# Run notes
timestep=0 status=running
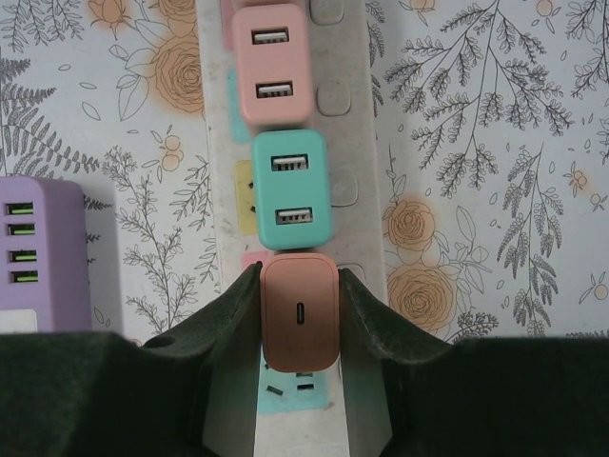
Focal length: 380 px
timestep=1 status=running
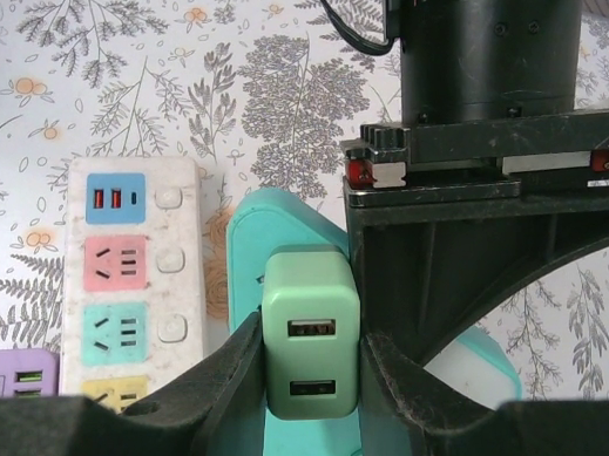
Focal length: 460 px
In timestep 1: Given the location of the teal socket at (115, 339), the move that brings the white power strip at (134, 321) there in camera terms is 0.01 m to the left, 0.01 m down and 0.01 m back.
